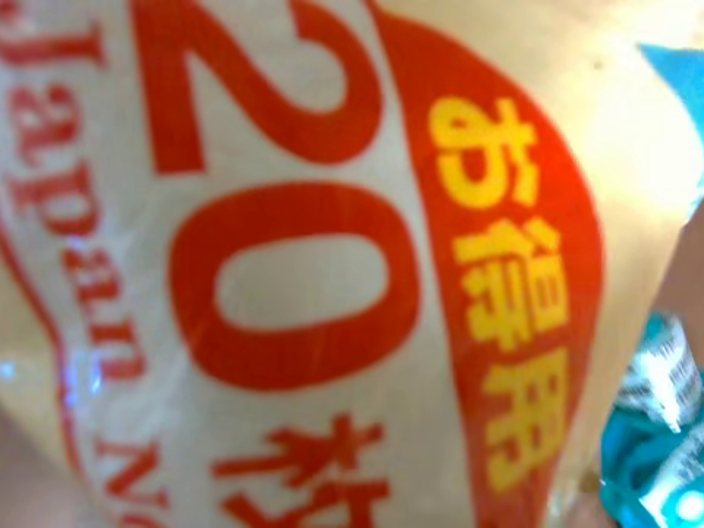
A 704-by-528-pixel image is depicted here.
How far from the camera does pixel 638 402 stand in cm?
18.2

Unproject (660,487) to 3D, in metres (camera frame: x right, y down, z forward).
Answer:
(0.116, 0.084, 0.176)

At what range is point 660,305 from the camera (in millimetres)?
216

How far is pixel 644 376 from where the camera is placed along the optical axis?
6.85 inches

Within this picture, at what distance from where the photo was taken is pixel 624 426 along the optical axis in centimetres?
18.8

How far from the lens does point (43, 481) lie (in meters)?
0.131

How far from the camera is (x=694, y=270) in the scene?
224 millimetres

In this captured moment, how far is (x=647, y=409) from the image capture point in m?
0.182

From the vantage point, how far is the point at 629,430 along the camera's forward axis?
18.7 cm

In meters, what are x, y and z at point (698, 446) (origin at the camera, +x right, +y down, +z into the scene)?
(0.133, 0.070, 0.180)

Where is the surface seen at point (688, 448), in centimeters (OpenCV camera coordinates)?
(12.8, 7.0, 17.9)

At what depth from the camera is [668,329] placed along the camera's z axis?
17.1 centimetres
